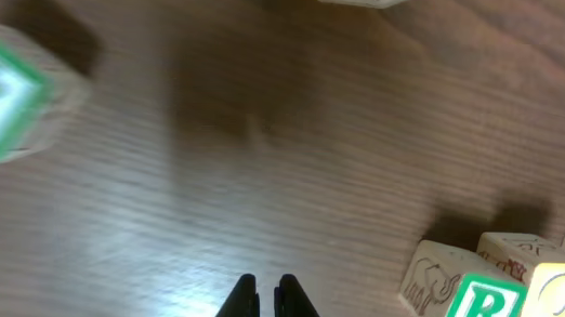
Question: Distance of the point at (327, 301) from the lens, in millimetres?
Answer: 156

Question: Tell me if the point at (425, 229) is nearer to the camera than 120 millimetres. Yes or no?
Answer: No.

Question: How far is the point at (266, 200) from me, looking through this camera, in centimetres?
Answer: 14.2

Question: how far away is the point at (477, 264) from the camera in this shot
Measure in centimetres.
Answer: 14.4

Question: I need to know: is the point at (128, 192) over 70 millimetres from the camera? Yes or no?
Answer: Yes.

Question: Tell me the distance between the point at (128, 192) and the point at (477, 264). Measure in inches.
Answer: 5.6

